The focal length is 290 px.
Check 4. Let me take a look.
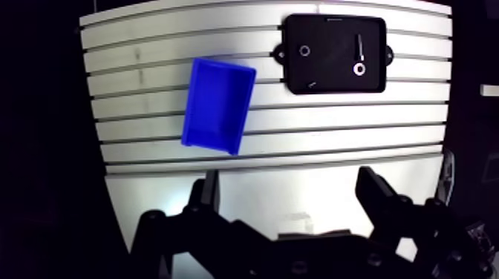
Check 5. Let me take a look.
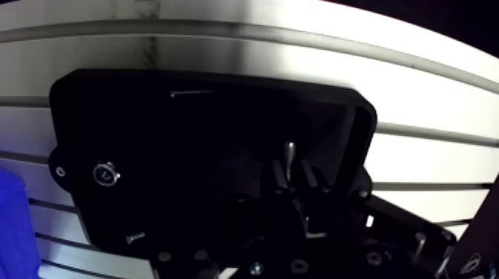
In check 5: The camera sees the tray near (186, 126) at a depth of 166 millimetres.
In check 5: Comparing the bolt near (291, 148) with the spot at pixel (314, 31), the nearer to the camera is the spot at pixel (314, 31).
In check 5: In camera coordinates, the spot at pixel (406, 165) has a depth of 195 millimetres.
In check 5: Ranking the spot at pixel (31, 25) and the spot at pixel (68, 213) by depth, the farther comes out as the spot at pixel (68, 213).
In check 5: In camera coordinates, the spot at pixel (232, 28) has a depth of 152 millimetres.
